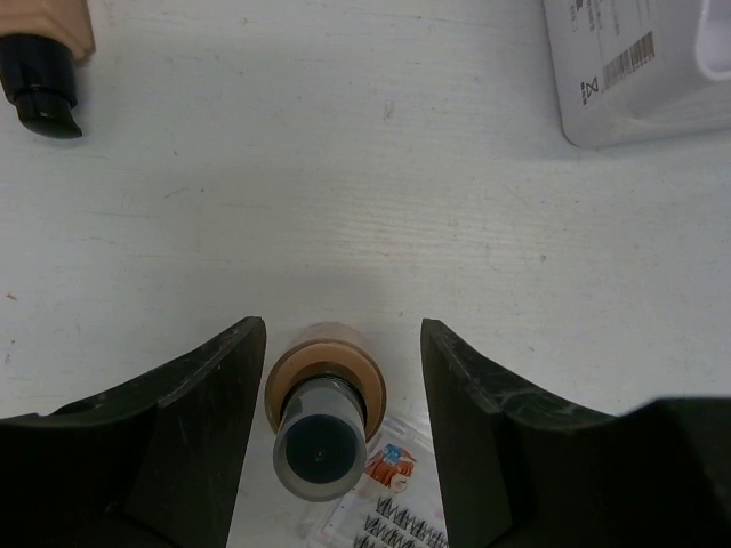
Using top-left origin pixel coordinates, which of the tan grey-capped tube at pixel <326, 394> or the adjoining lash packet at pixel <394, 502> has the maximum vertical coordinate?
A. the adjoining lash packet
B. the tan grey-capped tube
A.
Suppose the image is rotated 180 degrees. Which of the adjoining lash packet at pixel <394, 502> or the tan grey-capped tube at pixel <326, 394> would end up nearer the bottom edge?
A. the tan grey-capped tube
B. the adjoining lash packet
A.
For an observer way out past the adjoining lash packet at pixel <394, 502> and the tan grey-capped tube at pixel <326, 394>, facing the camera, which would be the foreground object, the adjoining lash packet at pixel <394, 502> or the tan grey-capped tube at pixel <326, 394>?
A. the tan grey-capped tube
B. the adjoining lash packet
B.
